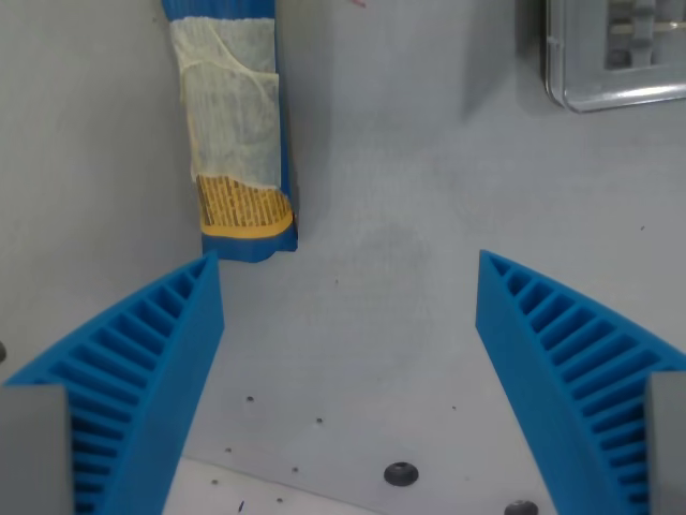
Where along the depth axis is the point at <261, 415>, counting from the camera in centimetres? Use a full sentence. The image puts the point at <261, 415> at a depth of 32 cm.
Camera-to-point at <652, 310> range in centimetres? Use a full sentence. From the viewpoint of this photo, the point at <652, 310> is 29 cm away.
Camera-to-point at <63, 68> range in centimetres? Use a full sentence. Looking through the camera, the point at <63, 68> is about 24 cm away.
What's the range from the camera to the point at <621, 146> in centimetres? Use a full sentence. From the look of it, the point at <621, 146> is 25 cm from the camera.
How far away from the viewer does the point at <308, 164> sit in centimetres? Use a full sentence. From the viewpoint of this photo, the point at <308, 164> is 25 cm away.
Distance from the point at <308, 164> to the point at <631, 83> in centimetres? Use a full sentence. The 3D distance between the point at <631, 83> and the point at <308, 164> comes to 12 cm.
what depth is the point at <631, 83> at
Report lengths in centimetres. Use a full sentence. The estimated depth of the point at <631, 83> from the camera is 22 cm.
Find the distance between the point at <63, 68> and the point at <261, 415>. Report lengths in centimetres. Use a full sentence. The vector from the point at <63, 68> to the point at <261, 415> has a length of 18 cm.
